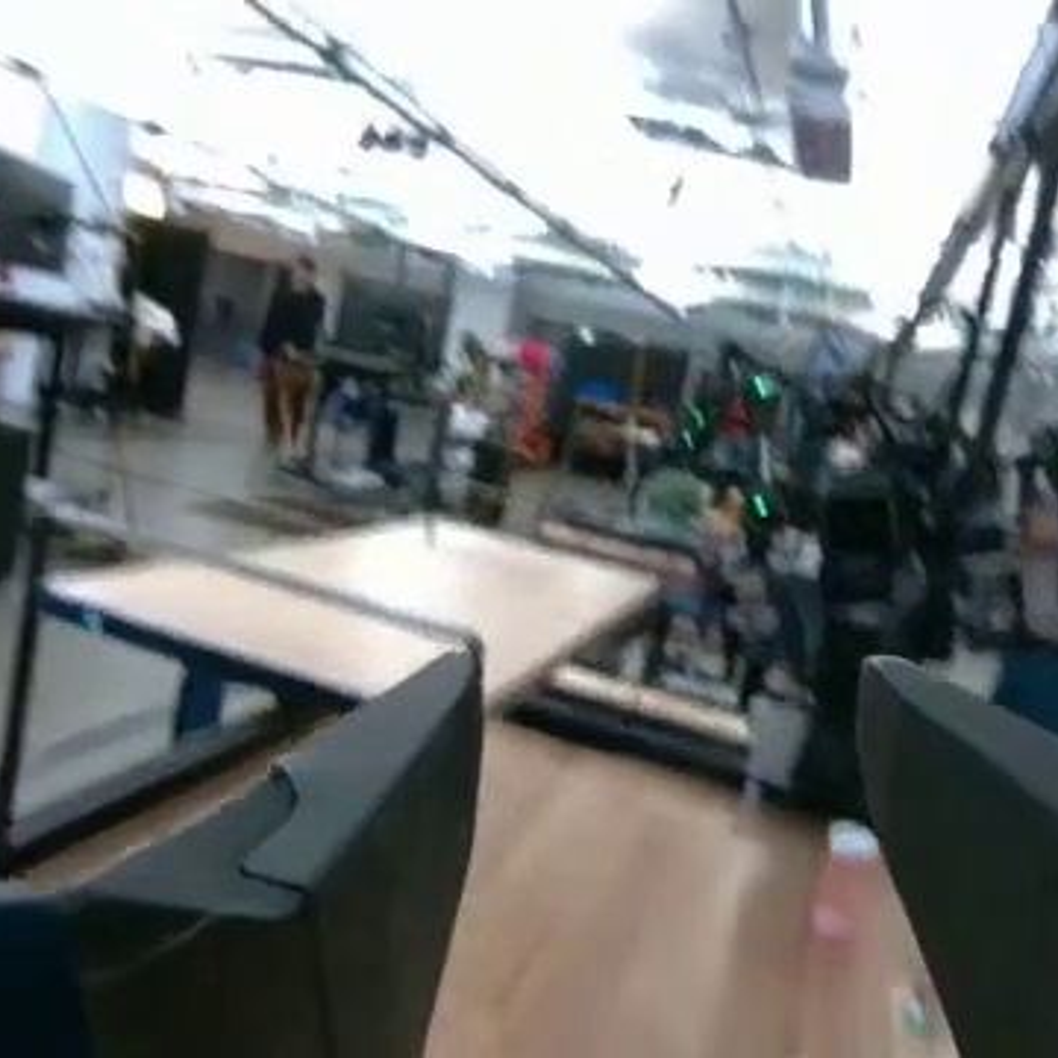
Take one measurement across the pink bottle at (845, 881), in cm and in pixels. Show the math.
Physical size ≈ 7.0 cm
Endpoints: (833, 939), (858, 824)
Apparent size = sqrt((858 - 833)^2 + (939 - 824)^2) = 118 px
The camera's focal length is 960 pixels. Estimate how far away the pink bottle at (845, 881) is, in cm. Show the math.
Depth = focal length * physical size / apparent size = 960 * 7.0 / 118 = 56.9 cm
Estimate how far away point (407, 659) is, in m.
0.411
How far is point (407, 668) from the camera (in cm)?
39.8
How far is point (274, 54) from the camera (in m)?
4.423
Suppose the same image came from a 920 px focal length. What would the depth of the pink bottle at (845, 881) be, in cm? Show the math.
Depth = focal length * physical size / apparent size = 920 * 7.0 / 118 = 54.6 cm
